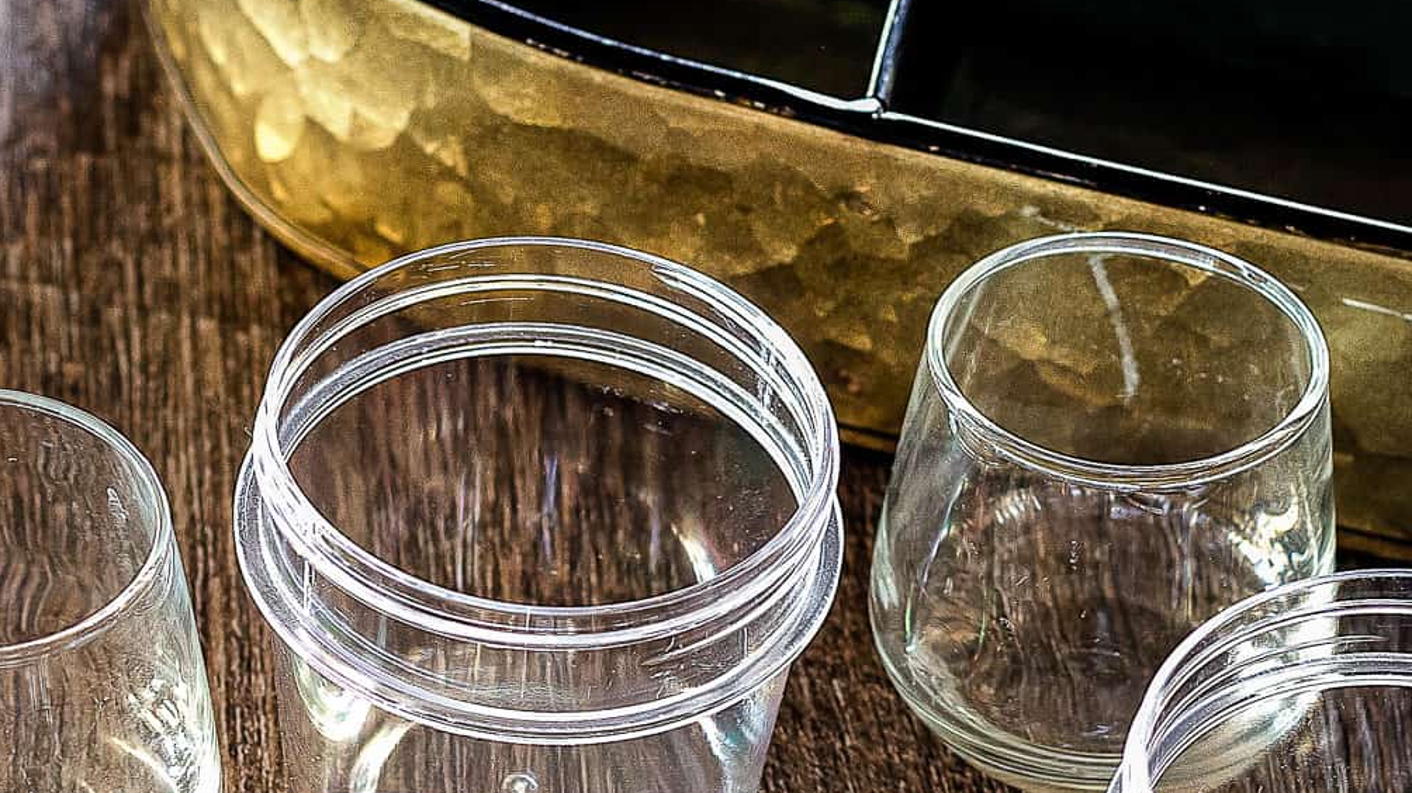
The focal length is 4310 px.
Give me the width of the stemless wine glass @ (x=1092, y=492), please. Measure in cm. 6.0 cm
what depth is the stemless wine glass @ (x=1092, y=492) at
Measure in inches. 24.4 in
